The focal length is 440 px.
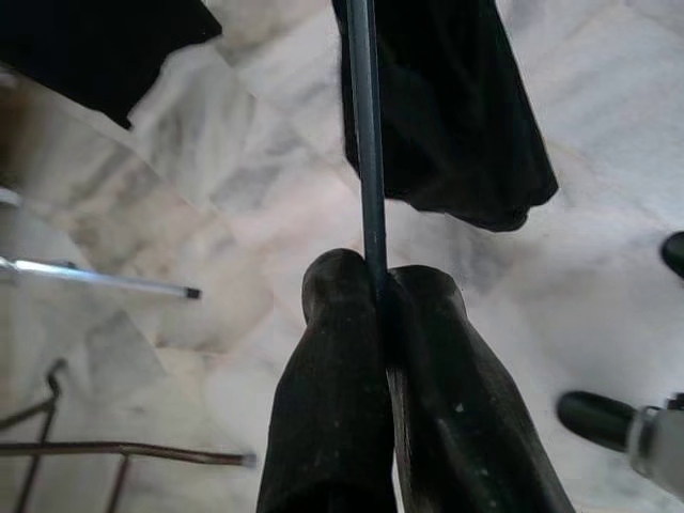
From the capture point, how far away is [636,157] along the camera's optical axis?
0.733 metres

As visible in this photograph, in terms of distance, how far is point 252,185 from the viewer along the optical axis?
1021mm

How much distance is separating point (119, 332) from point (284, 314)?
464mm

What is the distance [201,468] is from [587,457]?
0.735 meters

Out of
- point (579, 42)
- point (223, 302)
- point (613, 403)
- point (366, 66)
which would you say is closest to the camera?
point (366, 66)

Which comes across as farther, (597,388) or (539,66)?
(539,66)

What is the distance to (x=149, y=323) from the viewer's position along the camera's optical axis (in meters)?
1.044

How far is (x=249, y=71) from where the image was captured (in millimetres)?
1099

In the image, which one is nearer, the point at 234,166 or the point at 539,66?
the point at 539,66

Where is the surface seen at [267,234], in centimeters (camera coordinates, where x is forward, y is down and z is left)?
(97.7, -4.8, 17.5)

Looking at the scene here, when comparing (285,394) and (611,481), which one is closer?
(285,394)

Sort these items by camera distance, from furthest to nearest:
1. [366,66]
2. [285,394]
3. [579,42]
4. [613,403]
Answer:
[579,42] → [613,403] → [366,66] → [285,394]

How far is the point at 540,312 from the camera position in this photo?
73.7cm

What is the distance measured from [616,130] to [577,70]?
143 millimetres

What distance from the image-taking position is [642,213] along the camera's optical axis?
0.710m

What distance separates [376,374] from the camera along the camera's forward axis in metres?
0.062

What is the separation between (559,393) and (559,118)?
491 millimetres

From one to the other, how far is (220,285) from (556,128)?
76.6cm

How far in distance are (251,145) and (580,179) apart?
2.342ft

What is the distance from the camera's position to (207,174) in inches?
42.37

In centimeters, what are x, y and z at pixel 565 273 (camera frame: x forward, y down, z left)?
(73.5, 2.9, -37.6)

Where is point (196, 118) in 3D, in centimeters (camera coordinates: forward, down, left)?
(113.5, -36.3, 39.2)

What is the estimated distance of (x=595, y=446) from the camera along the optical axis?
2.186 feet
